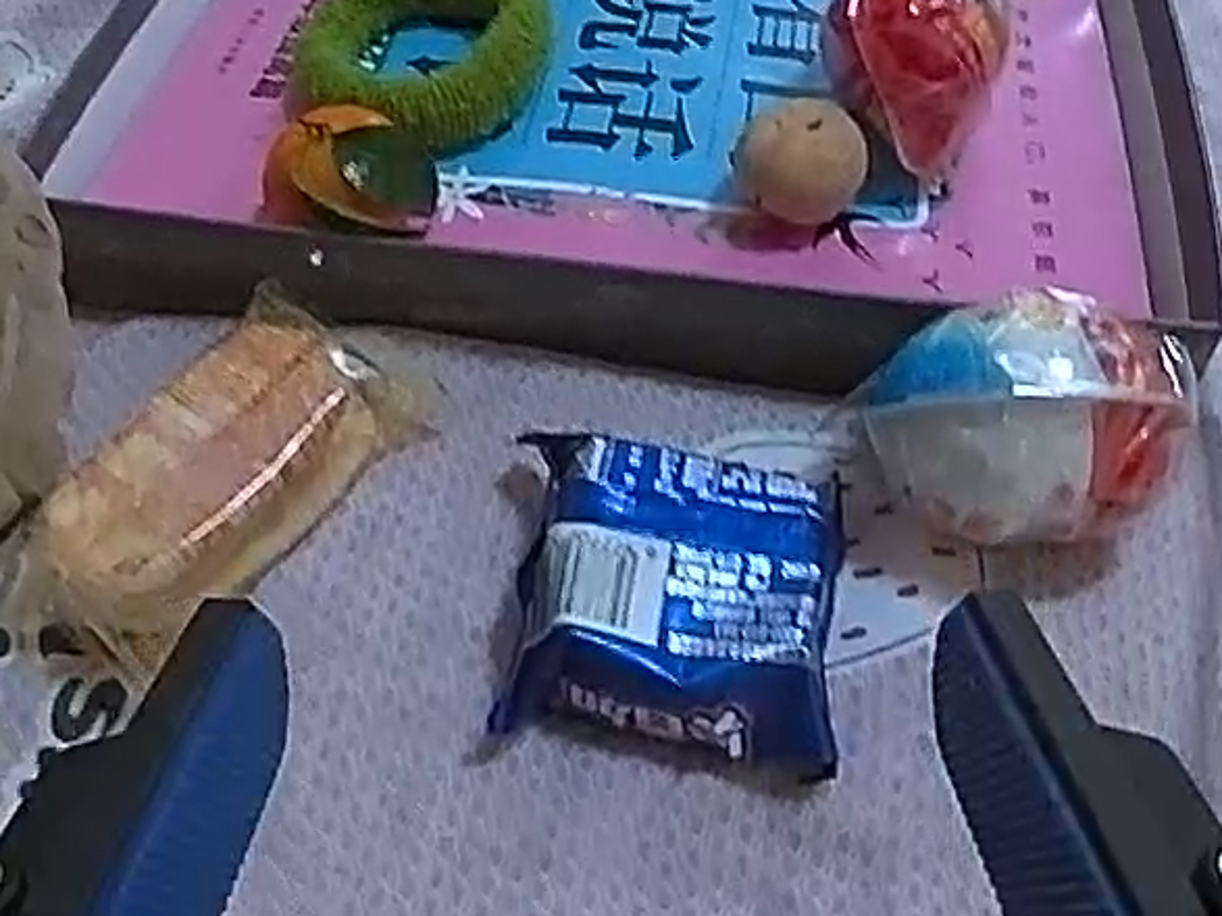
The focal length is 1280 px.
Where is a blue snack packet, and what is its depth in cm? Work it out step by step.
Position in the image: (675, 604)
Endpoints: (515, 583), (834, 626)
Size in pixels = sqrt((834 - 515)^2 + (626 - 583)^2) = 322 px
Actual size: about 5.8 cm
Distance from the camera = focal length * actual size / size in pixels = 1280 * 5.8 / 322 = 23.1 cm
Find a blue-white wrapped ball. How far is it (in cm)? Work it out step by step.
Position in the image: (1029, 427)
Endpoints: (1014, 295), (1032, 548)
Size in pixels = sqrt((1032 - 1014)^2 + (548 - 295)^2) = 254 px
Actual size: about 4.9 cm
Distance from the camera = focal length * actual size / size in pixels = 1280 * 4.9 / 254 = 24.7 cm
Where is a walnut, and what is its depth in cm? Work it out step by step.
Position in the image: (800, 157)
Endpoints: (733, 163), (869, 163)
Size in pixels = 869 - 733 = 136 px
Actual size: about 3.3 cm
Distance from the camera = focal length * actual size / size in pixels = 1280 * 3.3 / 136 = 31.1 cm
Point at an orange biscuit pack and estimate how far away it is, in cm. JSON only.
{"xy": [217, 448], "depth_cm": 24.6}
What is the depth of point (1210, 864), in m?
0.07
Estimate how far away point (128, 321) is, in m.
0.30
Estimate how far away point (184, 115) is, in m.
0.36
